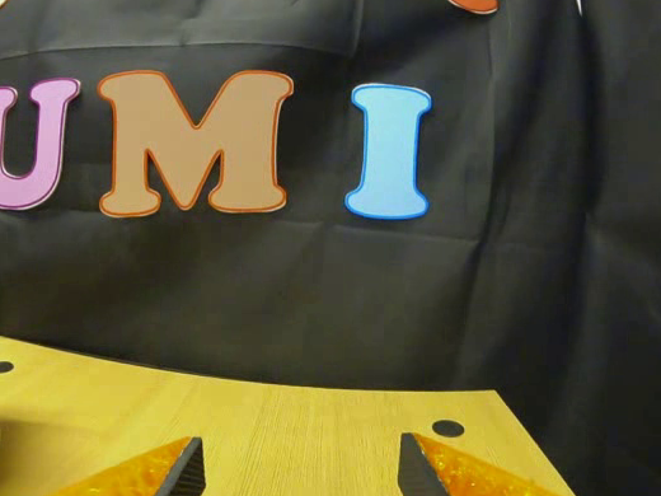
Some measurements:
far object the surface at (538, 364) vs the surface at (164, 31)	the surface at (538, 364)
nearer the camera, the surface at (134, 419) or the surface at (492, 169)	the surface at (134, 419)
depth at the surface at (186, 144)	71.2 centimeters
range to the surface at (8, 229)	68.4 centimeters
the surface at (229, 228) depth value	76.0 centimeters
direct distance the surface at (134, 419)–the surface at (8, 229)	53.0 centimeters
